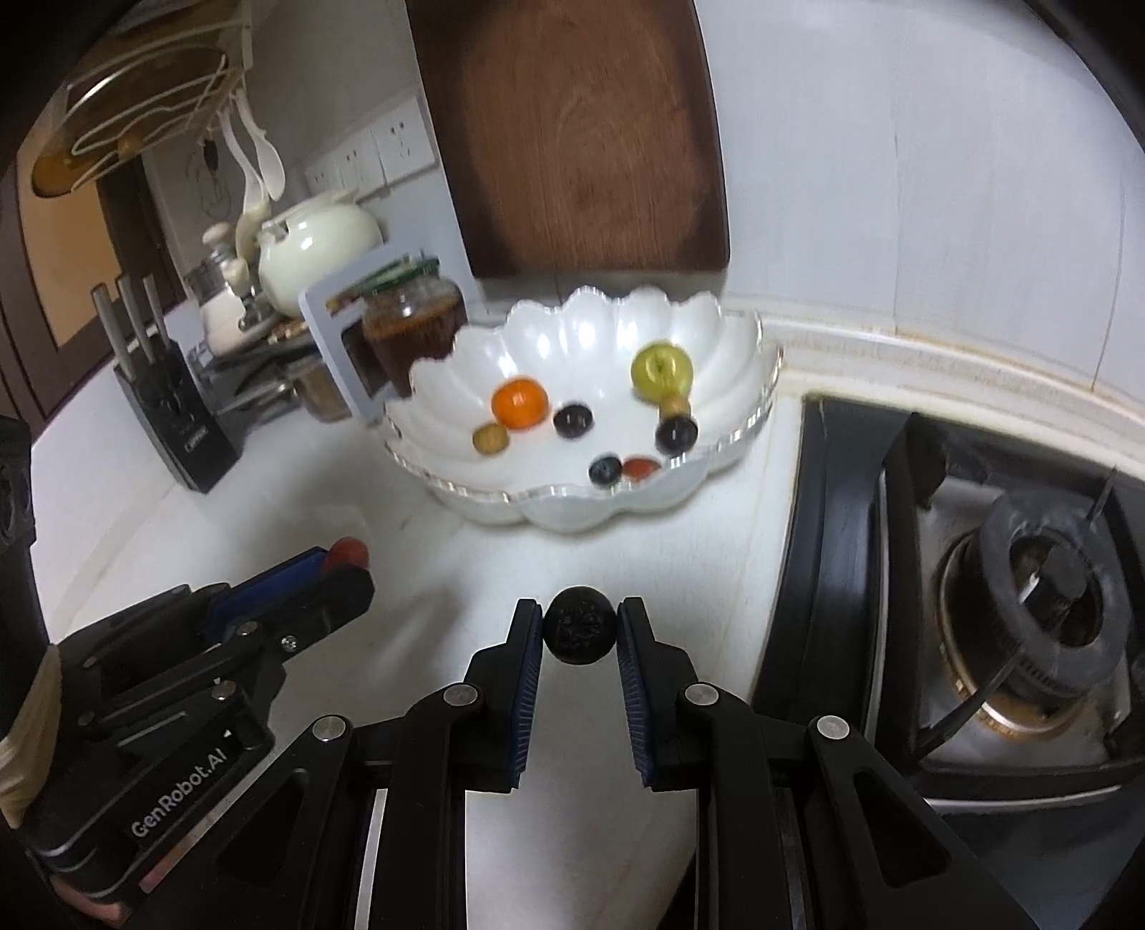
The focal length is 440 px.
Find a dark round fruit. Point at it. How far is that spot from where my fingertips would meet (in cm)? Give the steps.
Where the fingertips would meet: pixel (583, 613), depth ≈ 12.9 cm
Dark round fruit: pixel (578, 627), depth ≈ 11.3 cm
Ahead = object depth - fingertip depth = 11.3 - 12.9 = -1.6 cm
Right of the fingertips ≈ -0.1 cm
Down from the fingertips ≈ 0.0 cm
Total distance = sqrt(ahead^2 + right^2 + down^2) = sqrt((-1.6)^2 + (-0.1)^2 + 0.0^2) = 1.6 cm
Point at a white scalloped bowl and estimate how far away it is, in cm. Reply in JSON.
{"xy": [578, 347], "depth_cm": 39.9}
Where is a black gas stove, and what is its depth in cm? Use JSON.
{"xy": [912, 554], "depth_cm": 15.4}
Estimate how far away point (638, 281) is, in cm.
38.8
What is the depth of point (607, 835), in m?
0.14
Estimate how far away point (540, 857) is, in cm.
13.8
